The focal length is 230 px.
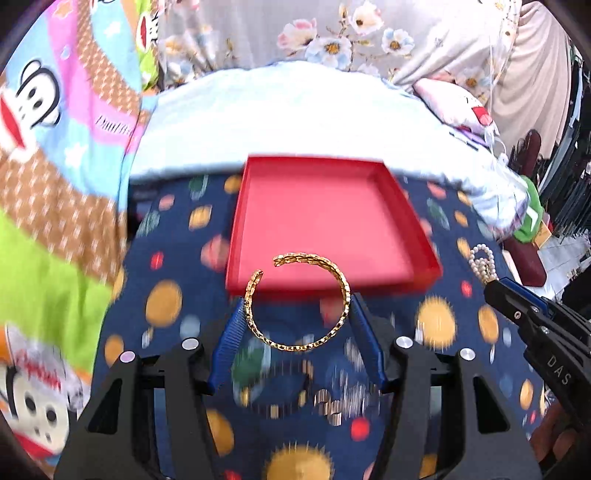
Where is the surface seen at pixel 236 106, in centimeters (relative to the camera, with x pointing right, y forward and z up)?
(-16.4, 53.7, 36.8)

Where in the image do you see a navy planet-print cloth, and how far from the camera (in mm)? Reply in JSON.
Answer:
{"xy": [166, 307], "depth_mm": 230}

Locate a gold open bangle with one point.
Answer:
[255,321]

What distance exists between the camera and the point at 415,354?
0.202ft

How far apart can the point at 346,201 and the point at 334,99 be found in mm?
493

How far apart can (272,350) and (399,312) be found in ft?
0.507

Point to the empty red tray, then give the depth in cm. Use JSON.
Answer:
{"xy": [325, 218], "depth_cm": 33.7}

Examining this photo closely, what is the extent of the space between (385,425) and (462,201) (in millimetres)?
475

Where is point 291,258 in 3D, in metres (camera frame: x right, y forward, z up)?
(-0.002, 0.138, -0.011)

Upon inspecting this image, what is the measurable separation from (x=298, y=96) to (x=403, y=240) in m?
0.580

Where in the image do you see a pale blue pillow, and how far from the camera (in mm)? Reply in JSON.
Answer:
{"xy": [288, 115], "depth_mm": 510}

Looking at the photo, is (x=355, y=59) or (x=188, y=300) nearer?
(x=188, y=300)

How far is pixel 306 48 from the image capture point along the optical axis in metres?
0.773

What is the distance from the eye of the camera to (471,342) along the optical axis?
0.702 feet

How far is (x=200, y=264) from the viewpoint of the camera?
27.2cm

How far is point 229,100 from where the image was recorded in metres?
0.576

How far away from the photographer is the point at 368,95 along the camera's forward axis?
0.763 metres

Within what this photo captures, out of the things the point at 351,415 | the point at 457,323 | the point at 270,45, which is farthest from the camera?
the point at 270,45

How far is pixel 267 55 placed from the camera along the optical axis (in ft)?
2.608

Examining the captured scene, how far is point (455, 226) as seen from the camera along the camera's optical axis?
0.354 m

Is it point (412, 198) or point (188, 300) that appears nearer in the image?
point (188, 300)
